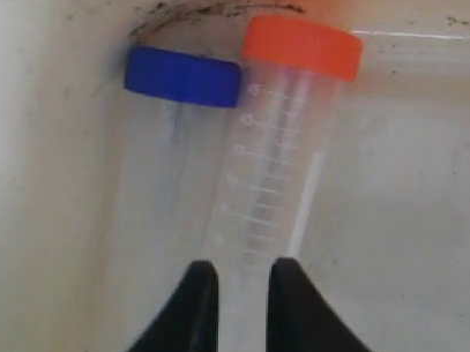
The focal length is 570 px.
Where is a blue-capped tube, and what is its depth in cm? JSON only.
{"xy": [179, 75], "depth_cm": 16.5}
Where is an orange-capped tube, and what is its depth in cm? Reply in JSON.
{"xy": [276, 150], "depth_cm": 17.9}
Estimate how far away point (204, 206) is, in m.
0.184
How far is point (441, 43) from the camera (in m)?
0.176
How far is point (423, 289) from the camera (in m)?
0.181
